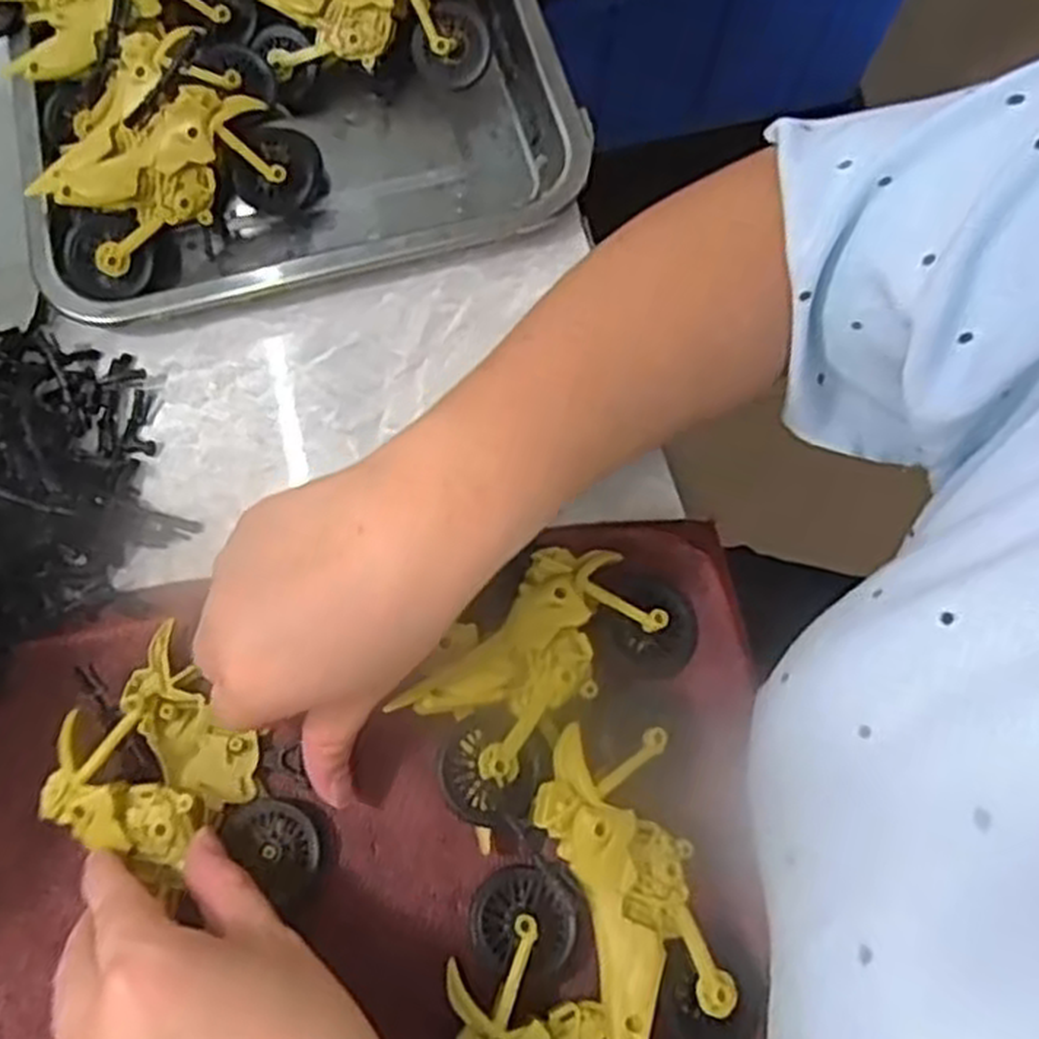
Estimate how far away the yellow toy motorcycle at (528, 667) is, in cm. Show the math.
Opposite edges: (385, 709), (669, 615)
True size ≈ 11.0 cm
Size in the image = √((669 − 385)² + (709 − 615)²) = 299 px
Focal length ≈ 930 px
Depth = focal length × true size / size in the image = 930 × 11.0 / 299 = 34.2 cm
